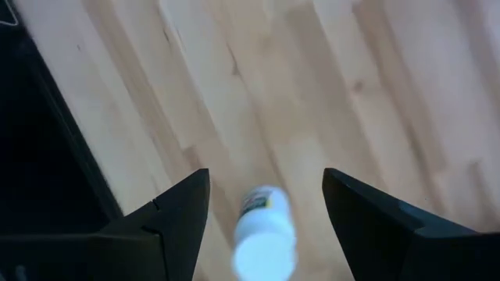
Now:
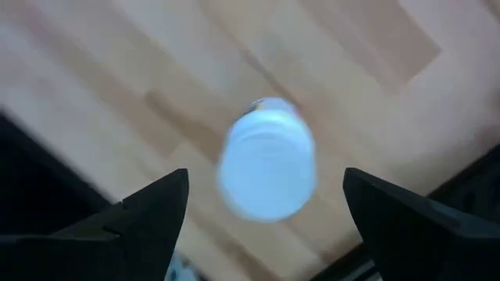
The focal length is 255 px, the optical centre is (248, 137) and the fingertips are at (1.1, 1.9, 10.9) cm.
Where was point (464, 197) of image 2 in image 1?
out of view
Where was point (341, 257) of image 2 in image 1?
out of view
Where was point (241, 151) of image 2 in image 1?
[251, 245]
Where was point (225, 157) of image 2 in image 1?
[239, 245]
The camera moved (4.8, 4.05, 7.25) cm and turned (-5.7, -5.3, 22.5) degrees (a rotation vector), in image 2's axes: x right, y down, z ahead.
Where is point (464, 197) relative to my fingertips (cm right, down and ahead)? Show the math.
In image 1: out of view, so can't triangulate
Depth ≈ 17.7 cm
Right of the camera ≈ 15.3 cm
Down from the camera ≈ 4.2 cm
Offset = (right, down, depth) - fingertips = (15.3, 4.2, 17.7) - (1.1, 1.9, 10.9) = (14.2, 2.3, 6.8) cm
If I closed now, would that point be between the fingertips? no
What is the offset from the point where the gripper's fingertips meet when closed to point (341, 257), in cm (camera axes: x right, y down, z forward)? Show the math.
In image 1: out of view, so can't triangulate
Depth ≈ 22.6 cm
Right of the camera ≈ 8.4 cm
Down from the camera ≈ 10.8 cm
Offset = (right, down, depth) - fingertips = (8.4, 10.8, 22.6) - (1.1, 1.9, 10.9) = (7.3, 8.9, 11.7) cm
If I closed now, would that point be between the fingertips? no
